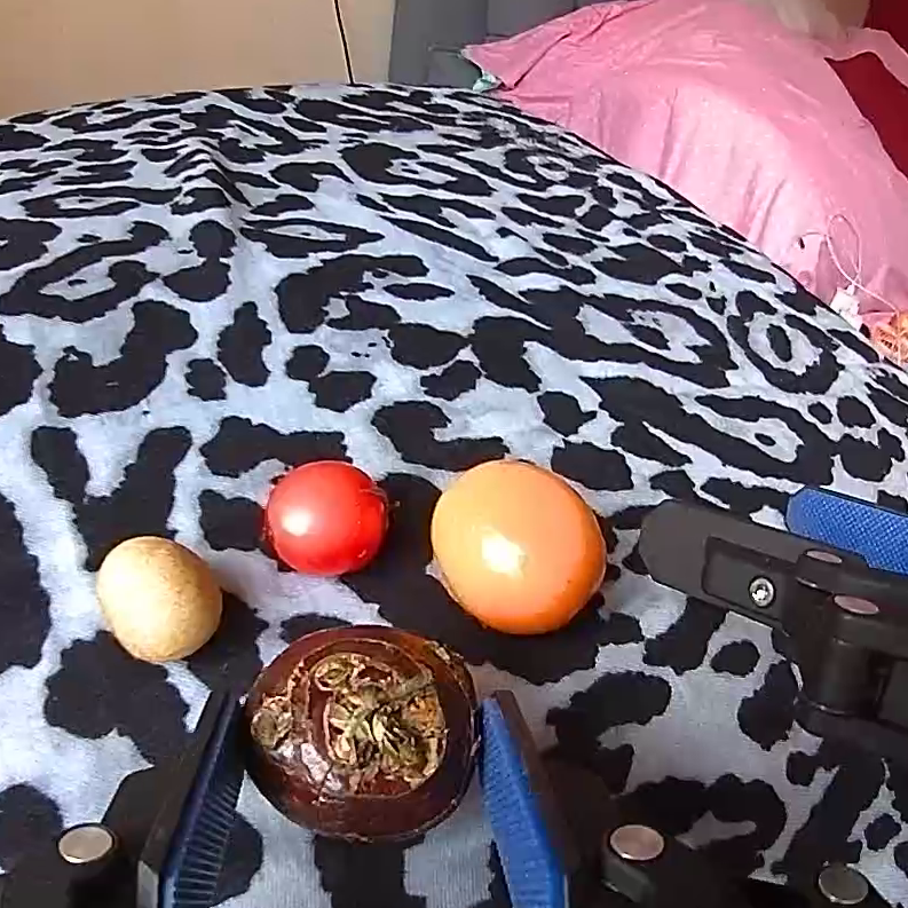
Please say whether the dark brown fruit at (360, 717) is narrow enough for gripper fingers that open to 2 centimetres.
No.
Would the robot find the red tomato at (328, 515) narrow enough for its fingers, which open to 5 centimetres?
Yes.
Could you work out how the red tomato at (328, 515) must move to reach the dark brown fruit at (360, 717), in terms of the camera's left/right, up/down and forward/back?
0.7 centimetres right, 3.3 centimetres down and 5.1 centimetres back.
